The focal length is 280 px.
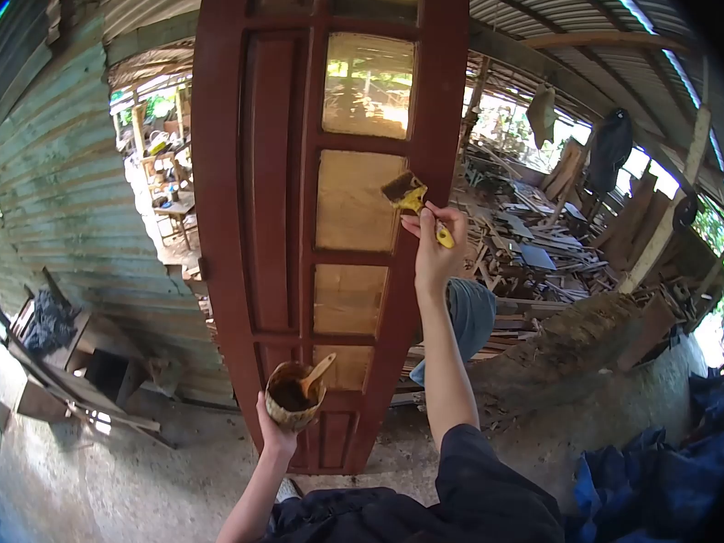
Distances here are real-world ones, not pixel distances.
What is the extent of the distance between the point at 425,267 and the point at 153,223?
401.4 cm

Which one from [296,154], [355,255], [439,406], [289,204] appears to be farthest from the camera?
[355,255]

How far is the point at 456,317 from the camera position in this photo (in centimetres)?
101.9

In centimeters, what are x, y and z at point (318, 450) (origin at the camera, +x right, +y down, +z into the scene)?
(-18.0, 79.9, 106.7)

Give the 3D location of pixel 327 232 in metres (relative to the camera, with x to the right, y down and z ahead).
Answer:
(-0.075, -0.085, 0.612)

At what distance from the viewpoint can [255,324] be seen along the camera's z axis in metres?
0.692

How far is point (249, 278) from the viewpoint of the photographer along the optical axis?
62.1cm

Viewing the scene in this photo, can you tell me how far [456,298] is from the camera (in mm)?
1013

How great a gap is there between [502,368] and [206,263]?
1399 millimetres

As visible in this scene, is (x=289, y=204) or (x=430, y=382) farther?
(x=289, y=204)

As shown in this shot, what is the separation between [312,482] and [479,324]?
119.9 centimetres

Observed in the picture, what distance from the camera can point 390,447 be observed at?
4.709ft

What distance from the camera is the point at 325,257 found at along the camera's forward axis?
2.035 feet

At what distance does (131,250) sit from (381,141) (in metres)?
0.895

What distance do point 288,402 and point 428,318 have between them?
0.373 metres

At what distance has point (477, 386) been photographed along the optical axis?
1.340m

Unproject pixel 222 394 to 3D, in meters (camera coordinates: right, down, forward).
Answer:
(-0.859, 0.768, 1.484)

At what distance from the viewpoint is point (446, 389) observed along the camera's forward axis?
1.367ft

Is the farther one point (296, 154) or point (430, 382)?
point (296, 154)

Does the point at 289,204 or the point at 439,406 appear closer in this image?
the point at 439,406

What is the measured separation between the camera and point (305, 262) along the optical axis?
1.993 feet

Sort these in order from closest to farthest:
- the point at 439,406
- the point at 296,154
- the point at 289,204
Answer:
the point at 439,406 < the point at 296,154 < the point at 289,204

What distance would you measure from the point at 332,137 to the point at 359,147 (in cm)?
5.5
